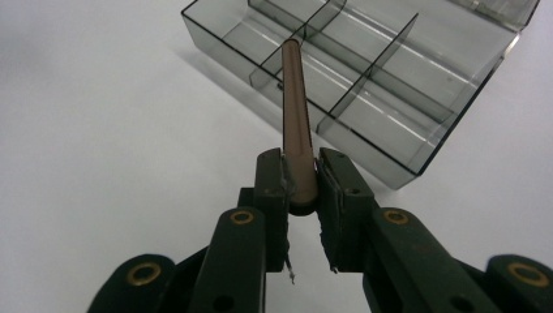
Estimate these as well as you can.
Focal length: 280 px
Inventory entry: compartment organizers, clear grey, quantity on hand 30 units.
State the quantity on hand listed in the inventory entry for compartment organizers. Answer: 30 units
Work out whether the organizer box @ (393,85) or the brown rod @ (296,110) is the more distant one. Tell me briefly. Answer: the organizer box
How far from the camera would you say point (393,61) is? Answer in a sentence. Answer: Its depth is about 22.0 centimetres.
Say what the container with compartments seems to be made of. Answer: It seems to be made of transparent, grey-tinted plastic.
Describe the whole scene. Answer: A black two-fingered gripper holds a slender brown object upright in the view. Behind it, a clear, smoky-grey box with divided compartments sits on a plain pale surface.
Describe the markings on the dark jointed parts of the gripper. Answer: The dark parts have round, brass-colored rings on them.
